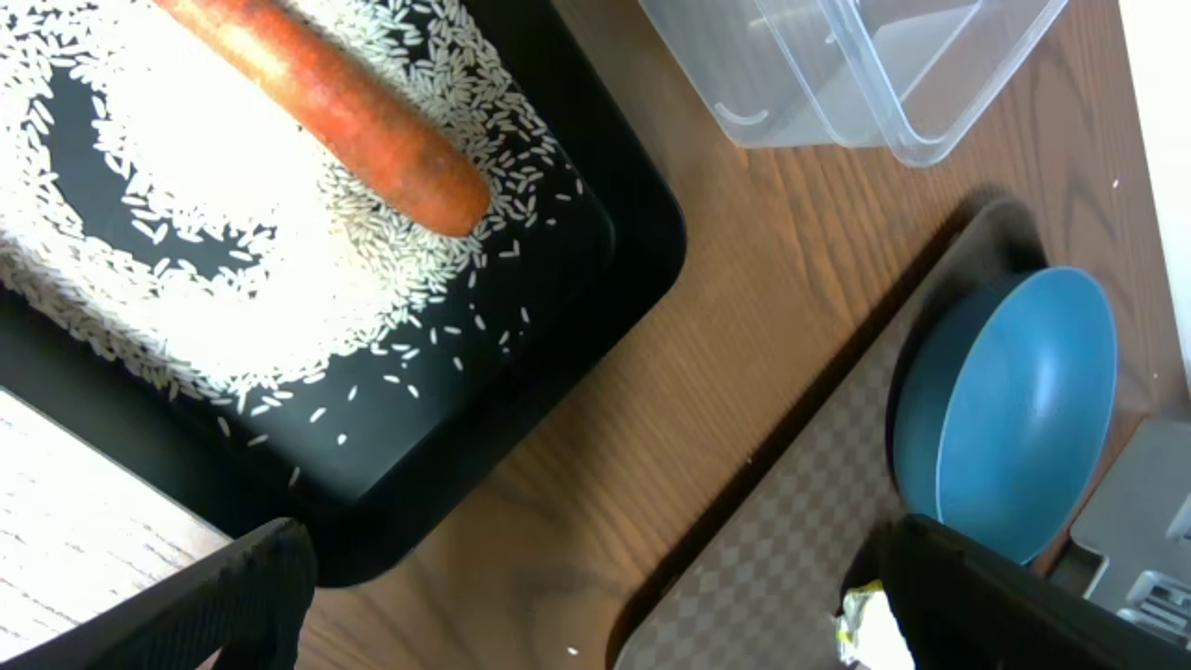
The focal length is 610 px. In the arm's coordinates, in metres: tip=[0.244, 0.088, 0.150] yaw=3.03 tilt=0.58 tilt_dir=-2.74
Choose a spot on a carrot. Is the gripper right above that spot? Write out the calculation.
Carrot: pixel (378, 136)
Spot straight below the gripper: (394, 357)
Gap right in the picture ~ -0.007 m
Gap up in the picture ~ 0.077 m
Picture right, in the arm's axes = (cos(yaw), sin(yaw)) = (cos(3.03), sin(3.03)) = (-0.994, 0.111)
Picture up, in the arm's axes = (-sin(yaw), cos(yaw)) = (-0.111, -0.994)
Move = gap right * picture right + gap up * picture up = -0.007 * (-0.994, 0.111) + 0.077 * (-0.111, -0.994) = (-0.002, -0.077) m
Goal = tip + move = (0.244, 0.088) + (-0.002, -0.077) = (0.242, 0.011) m
Distance to move = sqrt((-0.002)**2 + (-0.077)**2) = 0.077 m
Lined up (within 0.02 m)? 0.077 >= 0.02, so no
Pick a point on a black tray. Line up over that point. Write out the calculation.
Black tray: pixel (382, 484)
Spot straight below the gripper: (394, 357)
Gap right in the picture ~ -0.008 m
Gap up in the picture ~ -0.049 m
Picture right, in the arm's axes = (cos(yaw), sin(yaw)) = (cos(3.03), sin(3.03)) = (-0.994, 0.111)
Picture up, in the arm's axes = (-sin(yaw), cos(yaw)) = (-0.111, -0.994)
Move = gap right * picture right + gap up * picture up = -0.008 * (-0.994, 0.111) + (-0.049) * (-0.111, -0.994) = (0.013, 0.048) m
Goal = tip + move = (0.244, 0.088) + (0.013, 0.048) = (0.257, 0.136) m
Distance to move = sqrt(0.013**2 + 0.048**2) = 0.050 m
Already lined up (within 0.02 m)? 0.050 >= 0.02, so no
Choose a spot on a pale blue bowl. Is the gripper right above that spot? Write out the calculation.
Pale blue bowl: pixel (1011, 380)
Spot straight below the gripper: (394, 357)
Gap right in the picture ~ 0.415 m
Gap up in the picture ~ -0.056 m
Picture right, in the arm's axes = (cos(yaw), sin(yaw)) = (cos(3.03), sin(3.03)) = (-0.994, 0.111)
Picture up, in the arm's axes = (-sin(yaw), cos(yaw)) = (-0.111, -0.994)
Move = gap right * picture right + gap up * picture up = 0.415 * (-0.994, 0.111) + (-0.056) * (-0.111, -0.994) = (-0.406, 0.102) m
Goal = tip + move = (0.244, 0.088) + (-0.406, 0.102) = (-0.162, 0.190) m
Distance to move = sqrt((-0.406)**2 + 0.102**2) = 0.419 m
Lined up (within 0.02 m)? 0.419 >= 0.02, so no
